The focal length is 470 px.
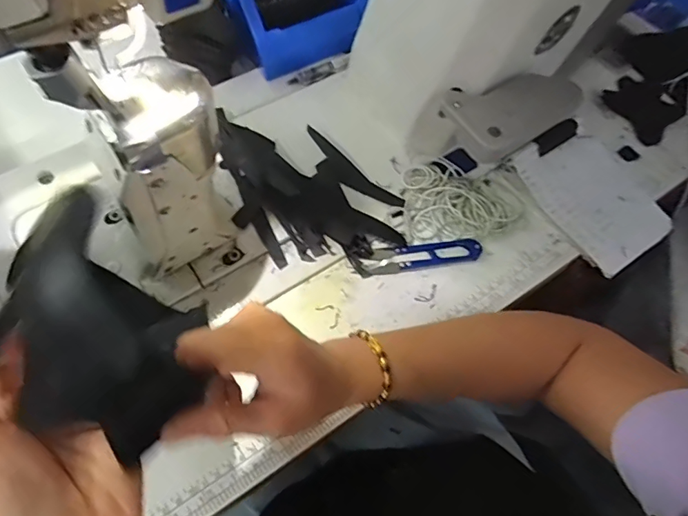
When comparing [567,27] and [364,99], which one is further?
[364,99]

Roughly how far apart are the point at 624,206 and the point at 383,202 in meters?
0.23

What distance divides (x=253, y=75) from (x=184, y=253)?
219mm

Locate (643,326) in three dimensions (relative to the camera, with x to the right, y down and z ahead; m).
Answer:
(0.353, 0.081, 0.585)

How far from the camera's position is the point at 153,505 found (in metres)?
0.33

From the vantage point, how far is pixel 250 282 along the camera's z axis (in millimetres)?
411

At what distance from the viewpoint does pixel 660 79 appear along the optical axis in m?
0.55

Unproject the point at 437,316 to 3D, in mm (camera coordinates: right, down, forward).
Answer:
(80, 50, 416)

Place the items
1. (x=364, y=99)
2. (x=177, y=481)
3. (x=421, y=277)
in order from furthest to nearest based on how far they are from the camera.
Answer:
(x=364, y=99) → (x=421, y=277) → (x=177, y=481)

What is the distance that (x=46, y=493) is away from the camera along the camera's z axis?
0.591 ft

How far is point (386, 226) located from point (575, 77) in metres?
0.34

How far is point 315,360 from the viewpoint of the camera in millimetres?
263

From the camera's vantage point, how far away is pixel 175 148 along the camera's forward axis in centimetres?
26.8

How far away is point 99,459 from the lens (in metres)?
0.20

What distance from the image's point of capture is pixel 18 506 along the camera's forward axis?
0.571 feet

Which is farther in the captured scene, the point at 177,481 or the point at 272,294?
the point at 272,294

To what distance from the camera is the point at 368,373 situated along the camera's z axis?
30.4 cm

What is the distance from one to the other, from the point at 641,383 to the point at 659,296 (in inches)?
11.46

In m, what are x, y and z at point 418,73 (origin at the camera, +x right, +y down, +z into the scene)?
(0.066, -0.165, 0.429)

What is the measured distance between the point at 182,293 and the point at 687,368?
474 mm

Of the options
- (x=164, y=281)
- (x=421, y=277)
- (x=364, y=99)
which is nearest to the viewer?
(x=164, y=281)

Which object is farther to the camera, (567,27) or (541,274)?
(541,274)

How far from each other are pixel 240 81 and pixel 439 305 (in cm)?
30.0
